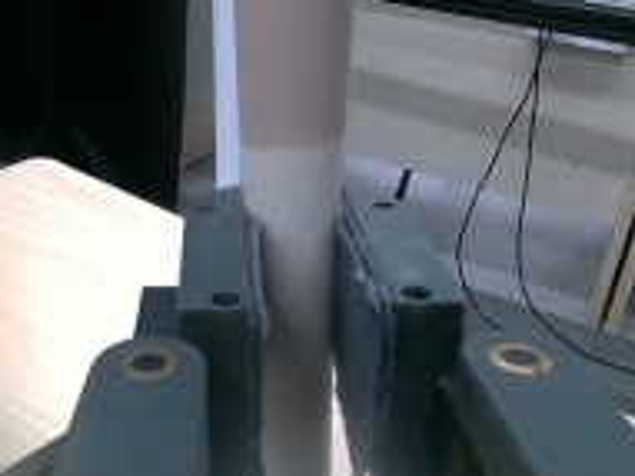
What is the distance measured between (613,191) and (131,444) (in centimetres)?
154.2

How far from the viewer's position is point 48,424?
1.405ft

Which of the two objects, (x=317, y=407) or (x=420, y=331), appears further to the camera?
(x=317, y=407)

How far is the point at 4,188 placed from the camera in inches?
26.27

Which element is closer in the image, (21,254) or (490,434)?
(490,434)

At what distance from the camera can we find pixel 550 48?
4.591ft

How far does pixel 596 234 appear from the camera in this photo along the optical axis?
1916 mm

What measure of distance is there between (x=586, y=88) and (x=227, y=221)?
143.5 centimetres

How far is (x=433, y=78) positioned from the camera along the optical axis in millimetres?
1549

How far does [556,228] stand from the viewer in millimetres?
1939

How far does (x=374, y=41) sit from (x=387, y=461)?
156.3cm

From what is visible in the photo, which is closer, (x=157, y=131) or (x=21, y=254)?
(x=21, y=254)

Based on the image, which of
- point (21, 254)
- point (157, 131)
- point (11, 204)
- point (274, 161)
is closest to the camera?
point (274, 161)

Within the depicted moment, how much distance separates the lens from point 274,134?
3.64 inches

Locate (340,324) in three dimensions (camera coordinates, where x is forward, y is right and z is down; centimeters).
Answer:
(9.7, 0.3, 1.1)

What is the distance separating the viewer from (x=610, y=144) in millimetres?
1441

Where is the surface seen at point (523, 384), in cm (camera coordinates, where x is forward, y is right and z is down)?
(7.2, 1.9, 1.4)

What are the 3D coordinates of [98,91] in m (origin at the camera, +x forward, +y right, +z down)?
(1.618, -0.511, -0.340)

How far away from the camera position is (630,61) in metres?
1.348

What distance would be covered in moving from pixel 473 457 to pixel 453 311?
1.5 cm

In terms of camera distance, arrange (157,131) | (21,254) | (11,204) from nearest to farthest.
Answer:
(21,254) → (11,204) → (157,131)

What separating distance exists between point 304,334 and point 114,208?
0.580 meters

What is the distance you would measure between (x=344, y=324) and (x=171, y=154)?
1575 millimetres
